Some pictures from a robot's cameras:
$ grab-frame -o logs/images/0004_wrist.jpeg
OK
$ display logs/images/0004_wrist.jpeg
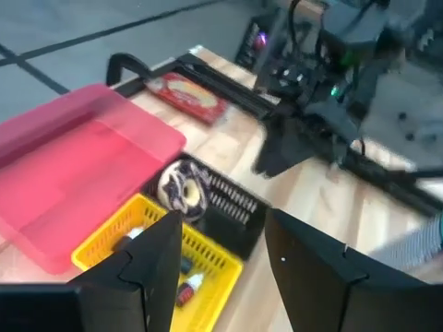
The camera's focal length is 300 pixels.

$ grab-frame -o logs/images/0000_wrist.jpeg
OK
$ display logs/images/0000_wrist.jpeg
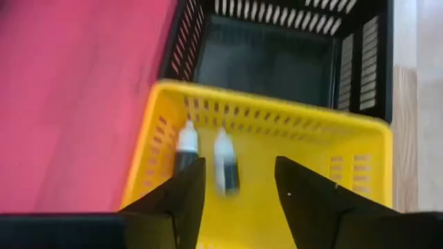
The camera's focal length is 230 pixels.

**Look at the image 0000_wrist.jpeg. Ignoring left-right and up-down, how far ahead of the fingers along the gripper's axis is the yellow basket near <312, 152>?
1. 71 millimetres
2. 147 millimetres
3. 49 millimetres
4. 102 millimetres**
1

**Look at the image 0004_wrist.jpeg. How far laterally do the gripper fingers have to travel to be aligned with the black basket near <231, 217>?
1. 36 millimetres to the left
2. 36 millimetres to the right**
2

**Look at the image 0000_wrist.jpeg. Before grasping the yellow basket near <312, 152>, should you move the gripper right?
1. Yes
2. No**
1

